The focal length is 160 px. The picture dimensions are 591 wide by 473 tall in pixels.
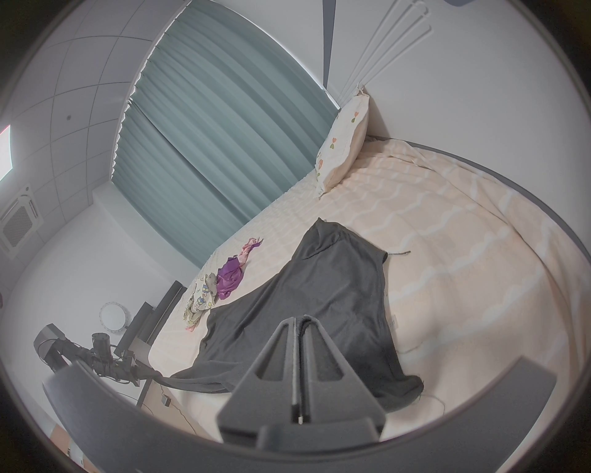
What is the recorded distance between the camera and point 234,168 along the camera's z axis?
62.96 inches

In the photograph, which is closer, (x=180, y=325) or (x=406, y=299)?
(x=406, y=299)

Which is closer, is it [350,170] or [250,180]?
[350,170]

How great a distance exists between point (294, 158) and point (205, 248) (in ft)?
6.289

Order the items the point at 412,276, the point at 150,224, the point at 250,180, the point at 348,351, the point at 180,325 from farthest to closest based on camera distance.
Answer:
1. the point at 150,224
2. the point at 250,180
3. the point at 180,325
4. the point at 412,276
5. the point at 348,351

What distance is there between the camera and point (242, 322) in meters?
0.357

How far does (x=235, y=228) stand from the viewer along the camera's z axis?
2.017 m

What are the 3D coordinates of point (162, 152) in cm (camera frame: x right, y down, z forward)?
(-165.5, -105.1, 147.2)

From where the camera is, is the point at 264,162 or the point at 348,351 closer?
the point at 348,351

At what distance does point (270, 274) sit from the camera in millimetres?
470

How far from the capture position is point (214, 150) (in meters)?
1.492

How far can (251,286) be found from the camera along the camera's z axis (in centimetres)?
50.7

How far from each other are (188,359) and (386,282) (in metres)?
0.691

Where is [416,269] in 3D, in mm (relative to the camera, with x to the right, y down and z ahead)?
(166, 44, 183)

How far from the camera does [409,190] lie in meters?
0.294

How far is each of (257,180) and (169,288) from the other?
241.7 cm

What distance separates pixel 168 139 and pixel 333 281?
2.297 meters

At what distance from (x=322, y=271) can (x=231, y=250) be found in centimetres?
102.3

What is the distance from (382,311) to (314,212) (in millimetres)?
440

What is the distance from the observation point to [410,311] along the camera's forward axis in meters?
0.154

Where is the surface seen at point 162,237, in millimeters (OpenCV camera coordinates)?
(-2374, 12, 2334)

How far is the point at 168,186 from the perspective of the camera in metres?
1.750

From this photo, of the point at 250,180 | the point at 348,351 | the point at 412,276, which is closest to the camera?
the point at 348,351
